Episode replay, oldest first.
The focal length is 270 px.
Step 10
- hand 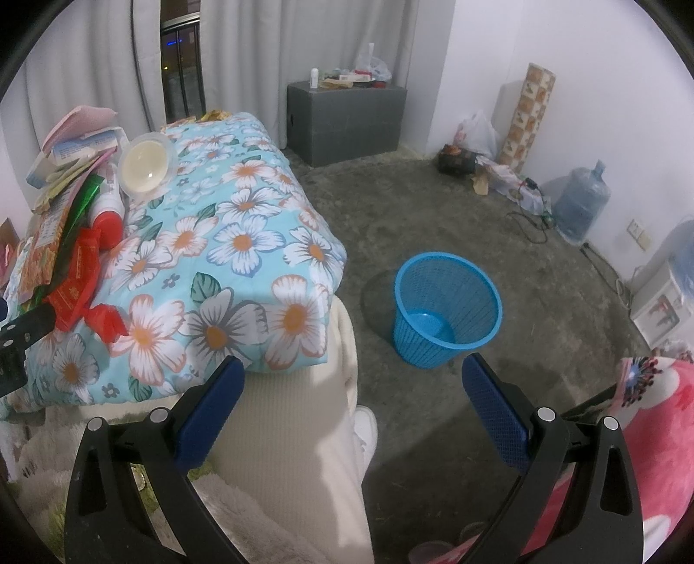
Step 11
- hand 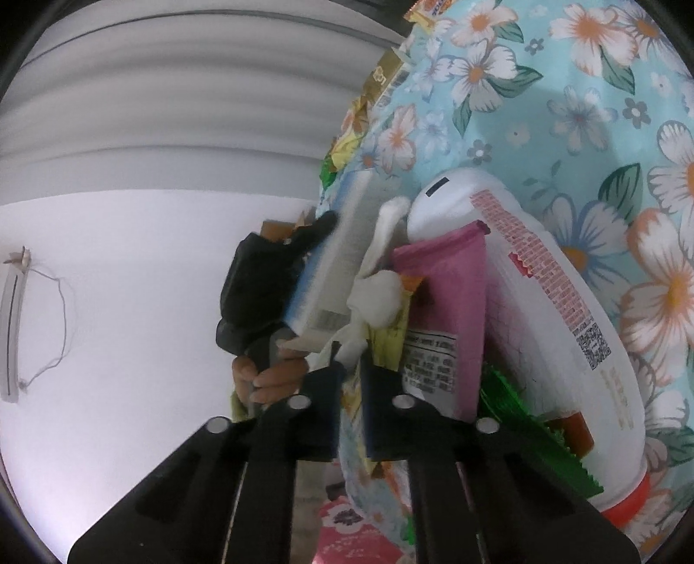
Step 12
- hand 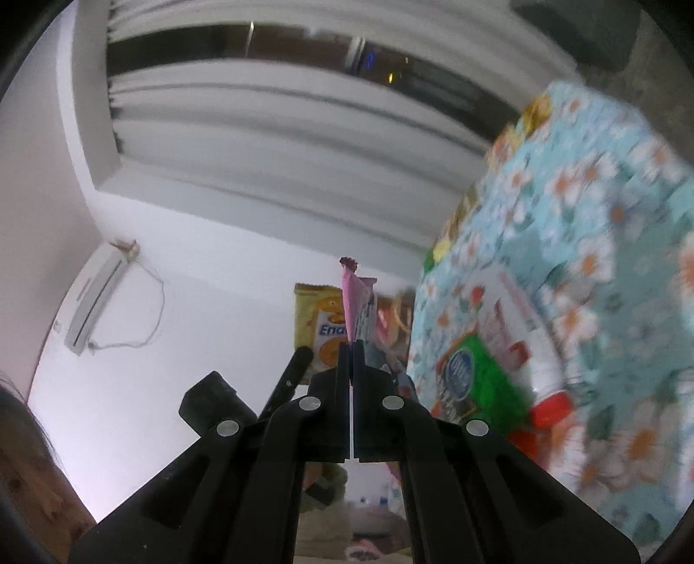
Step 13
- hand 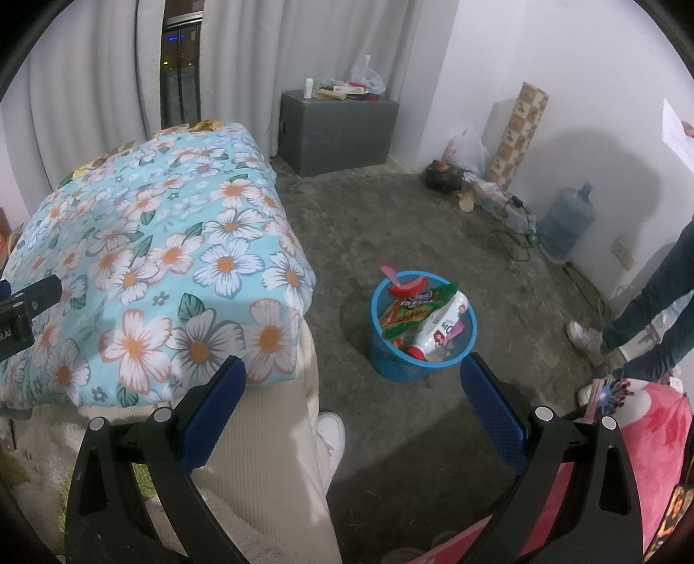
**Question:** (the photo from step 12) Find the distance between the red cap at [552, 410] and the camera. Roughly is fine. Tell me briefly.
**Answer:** Estimated at 153 millimeters.

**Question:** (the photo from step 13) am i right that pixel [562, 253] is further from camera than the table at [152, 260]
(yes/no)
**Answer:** Yes

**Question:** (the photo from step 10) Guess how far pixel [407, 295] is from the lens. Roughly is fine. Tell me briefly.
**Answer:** Depth: 656 millimeters.

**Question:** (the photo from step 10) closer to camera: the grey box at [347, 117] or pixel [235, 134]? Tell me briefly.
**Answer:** Pixel [235, 134], it seems.

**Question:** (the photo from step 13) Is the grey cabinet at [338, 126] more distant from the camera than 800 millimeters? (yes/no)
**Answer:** Yes

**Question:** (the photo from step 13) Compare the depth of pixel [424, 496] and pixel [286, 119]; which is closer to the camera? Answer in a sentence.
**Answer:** The closer one is pixel [424, 496].

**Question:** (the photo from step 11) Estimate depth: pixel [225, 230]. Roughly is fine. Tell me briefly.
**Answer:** About 1219 millimeters.

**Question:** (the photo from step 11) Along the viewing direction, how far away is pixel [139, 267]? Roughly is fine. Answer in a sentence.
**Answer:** Pixel [139, 267] sits about 1149 millimeters away.

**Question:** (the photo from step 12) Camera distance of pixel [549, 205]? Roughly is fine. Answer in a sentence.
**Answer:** Its depth is about 237 millimeters.

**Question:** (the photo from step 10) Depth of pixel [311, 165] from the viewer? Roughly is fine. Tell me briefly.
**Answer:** About 1190 millimeters from the camera.

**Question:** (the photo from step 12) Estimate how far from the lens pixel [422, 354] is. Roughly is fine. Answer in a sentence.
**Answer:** The camera is 503 millimeters from pixel [422, 354].

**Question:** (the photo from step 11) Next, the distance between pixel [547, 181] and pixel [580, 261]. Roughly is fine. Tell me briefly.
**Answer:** About 42 millimeters.

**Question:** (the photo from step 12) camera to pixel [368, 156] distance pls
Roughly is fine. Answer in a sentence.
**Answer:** Its depth is about 1183 millimeters.

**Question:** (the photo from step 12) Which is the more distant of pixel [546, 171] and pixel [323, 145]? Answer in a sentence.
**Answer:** Pixel [323, 145] is more distant.

